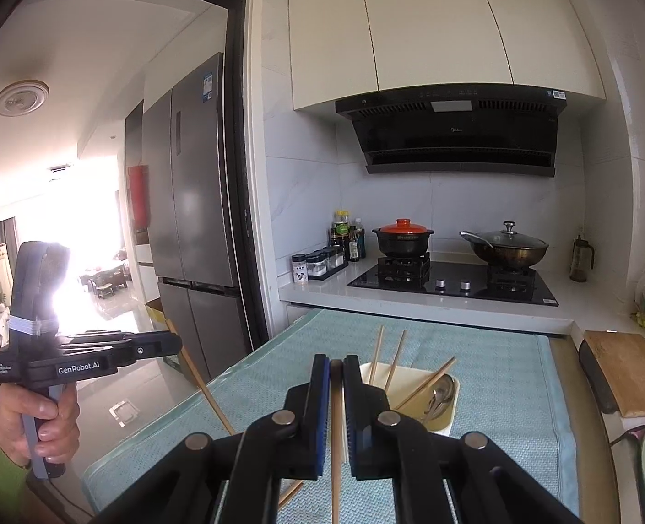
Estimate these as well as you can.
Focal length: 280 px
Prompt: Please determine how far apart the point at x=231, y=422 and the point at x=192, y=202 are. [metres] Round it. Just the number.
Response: 1.0

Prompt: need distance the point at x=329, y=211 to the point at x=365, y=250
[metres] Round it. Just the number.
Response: 0.3

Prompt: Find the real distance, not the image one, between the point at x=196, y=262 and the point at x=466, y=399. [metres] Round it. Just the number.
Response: 1.2

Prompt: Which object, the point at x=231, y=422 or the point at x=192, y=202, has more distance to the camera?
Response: point at x=192, y=202

